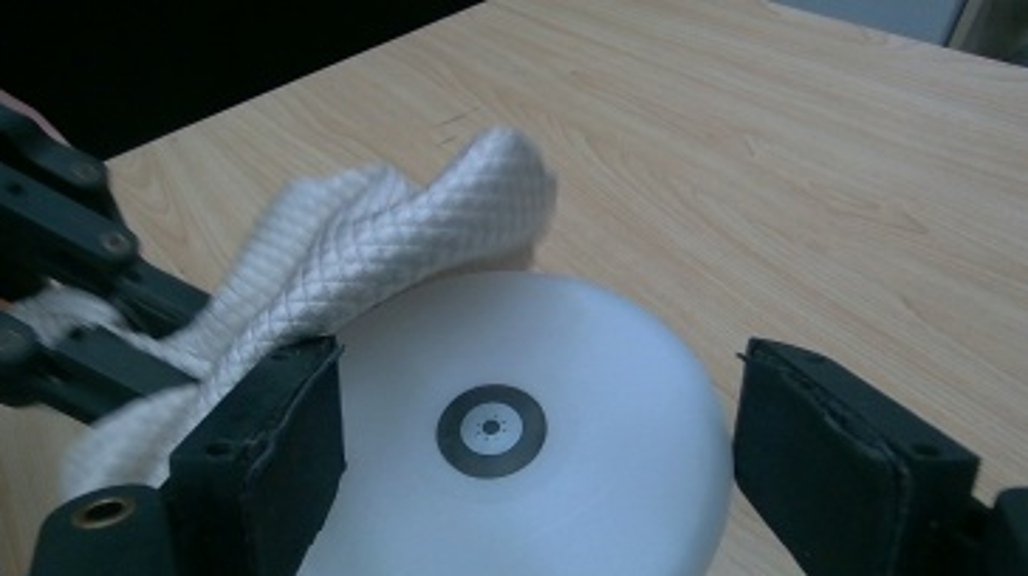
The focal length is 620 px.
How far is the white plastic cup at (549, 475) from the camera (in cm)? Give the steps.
Actual span ≈ 5.7 cm
Edge pixels: (348, 475), (730, 475)
Apparent span = 730 − 348 = 382 px
Depth = focal length × actual span ÷ apparent span = 620 × 5.7 ÷ 382 = 9.3 cm
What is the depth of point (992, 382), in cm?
23.7
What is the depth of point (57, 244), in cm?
13.5
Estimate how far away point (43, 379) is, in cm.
12.1
